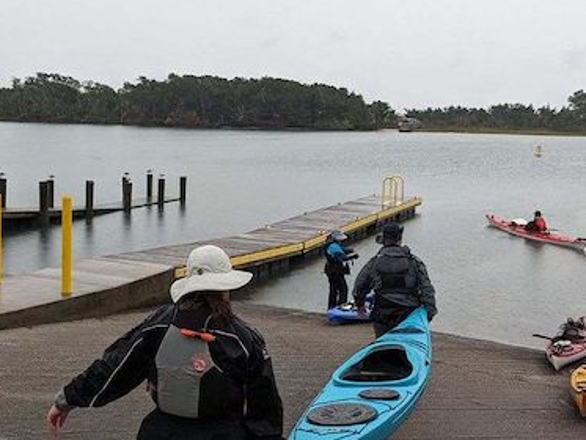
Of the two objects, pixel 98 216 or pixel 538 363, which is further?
pixel 98 216

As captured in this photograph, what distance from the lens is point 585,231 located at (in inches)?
1534

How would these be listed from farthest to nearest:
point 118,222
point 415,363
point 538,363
point 118,222, point 538,363, point 415,363

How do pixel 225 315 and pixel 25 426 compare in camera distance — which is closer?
pixel 225 315

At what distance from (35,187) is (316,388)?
4508cm

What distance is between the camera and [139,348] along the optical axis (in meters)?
3.63

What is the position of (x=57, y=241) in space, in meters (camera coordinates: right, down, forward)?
(-8.39, 0.77, 29.77)

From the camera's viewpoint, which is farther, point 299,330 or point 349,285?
point 349,285

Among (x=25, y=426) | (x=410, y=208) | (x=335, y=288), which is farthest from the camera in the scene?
(x=410, y=208)

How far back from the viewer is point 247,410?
11.6 ft

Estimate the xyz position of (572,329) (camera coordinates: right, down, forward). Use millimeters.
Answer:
(4044, 1578, 12911)

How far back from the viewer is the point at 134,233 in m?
33.7

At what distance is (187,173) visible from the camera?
66924 mm

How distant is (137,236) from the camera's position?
3295cm

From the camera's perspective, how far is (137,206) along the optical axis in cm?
4061

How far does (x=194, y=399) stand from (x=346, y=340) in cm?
889

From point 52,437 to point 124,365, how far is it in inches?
121

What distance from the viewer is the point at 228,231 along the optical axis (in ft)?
118

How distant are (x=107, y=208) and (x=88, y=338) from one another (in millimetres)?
29771

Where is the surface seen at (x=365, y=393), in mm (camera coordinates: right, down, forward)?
(602, 1471, 7402)

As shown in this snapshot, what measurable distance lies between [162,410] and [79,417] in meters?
3.73

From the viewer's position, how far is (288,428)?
7.28m

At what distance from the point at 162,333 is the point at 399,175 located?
71.6m
